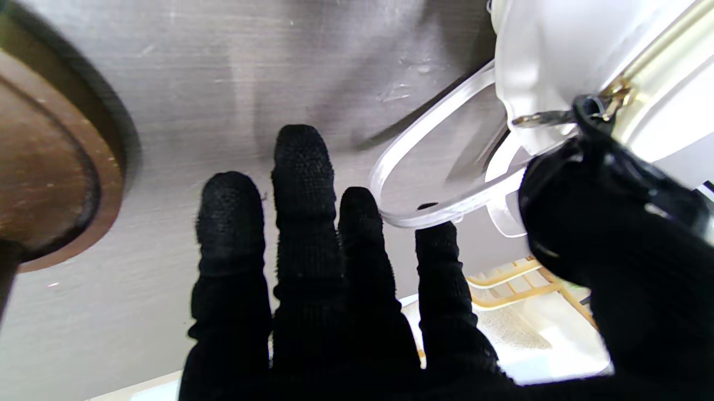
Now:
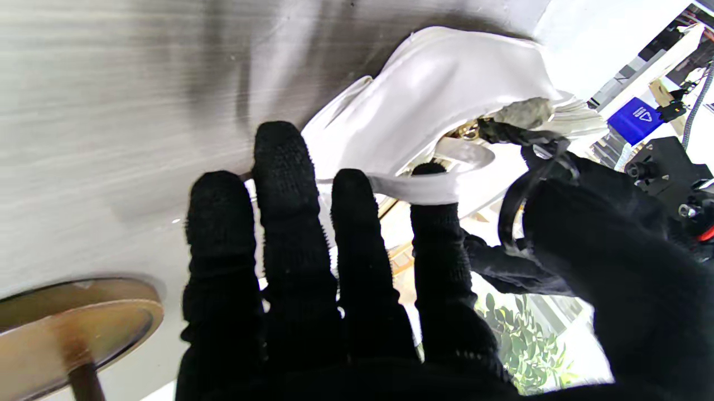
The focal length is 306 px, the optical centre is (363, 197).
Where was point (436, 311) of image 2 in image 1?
on the gripper
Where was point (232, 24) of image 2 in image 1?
out of view
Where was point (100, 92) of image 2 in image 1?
out of view
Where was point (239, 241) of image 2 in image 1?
on the gripper
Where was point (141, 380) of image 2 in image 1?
[163, 339]
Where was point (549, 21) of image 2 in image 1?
out of view
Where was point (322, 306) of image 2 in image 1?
on the gripper
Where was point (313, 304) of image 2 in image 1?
on the gripper
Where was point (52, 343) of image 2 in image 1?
out of view
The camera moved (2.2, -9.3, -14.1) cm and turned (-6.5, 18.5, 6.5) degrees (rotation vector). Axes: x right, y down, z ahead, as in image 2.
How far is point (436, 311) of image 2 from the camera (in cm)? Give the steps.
In image 1: it moves with the camera, so can't triangulate
Estimated depth ≈ 10.9 cm
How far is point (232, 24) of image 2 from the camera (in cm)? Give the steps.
In image 1: out of view, so can't triangulate
Estimated depth ≈ 10.4 cm
